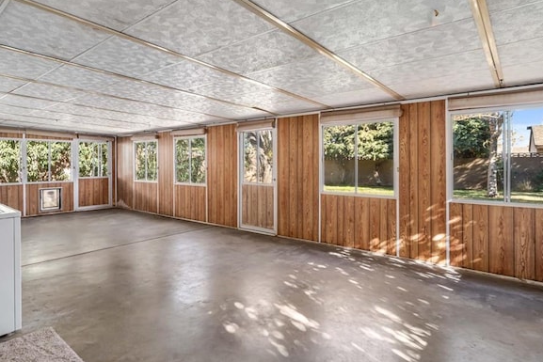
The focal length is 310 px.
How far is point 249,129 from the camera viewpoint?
20.8 feet

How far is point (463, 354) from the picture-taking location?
222 cm

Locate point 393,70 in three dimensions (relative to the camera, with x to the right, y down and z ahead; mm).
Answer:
(1250, -1125, 3080)

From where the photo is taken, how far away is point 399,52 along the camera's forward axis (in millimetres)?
2551

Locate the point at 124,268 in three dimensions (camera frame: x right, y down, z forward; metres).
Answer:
(-1.96, 1.17, 4.12)

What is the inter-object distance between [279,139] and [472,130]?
321cm

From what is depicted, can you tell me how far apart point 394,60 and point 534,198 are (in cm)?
264

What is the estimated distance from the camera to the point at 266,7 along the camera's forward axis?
73.6 inches

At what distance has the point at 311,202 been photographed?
18.3 feet

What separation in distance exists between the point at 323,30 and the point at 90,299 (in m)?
3.34

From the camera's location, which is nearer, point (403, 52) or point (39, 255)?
point (403, 52)

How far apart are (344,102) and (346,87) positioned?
2.87 ft

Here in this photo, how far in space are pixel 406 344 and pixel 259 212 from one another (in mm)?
4307

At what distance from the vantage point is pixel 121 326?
263cm

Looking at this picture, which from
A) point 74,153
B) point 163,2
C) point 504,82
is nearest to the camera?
point 163,2

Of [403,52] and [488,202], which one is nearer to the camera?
[403,52]

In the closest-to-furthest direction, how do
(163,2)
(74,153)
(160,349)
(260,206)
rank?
1. (163,2)
2. (160,349)
3. (260,206)
4. (74,153)

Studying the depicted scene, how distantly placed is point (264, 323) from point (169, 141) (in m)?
6.58

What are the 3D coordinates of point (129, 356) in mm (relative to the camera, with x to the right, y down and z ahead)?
(-1014, 1258, 2211)

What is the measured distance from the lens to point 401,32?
85.7 inches

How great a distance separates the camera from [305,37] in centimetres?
228

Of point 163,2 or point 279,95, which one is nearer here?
point 163,2

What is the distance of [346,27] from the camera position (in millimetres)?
2105
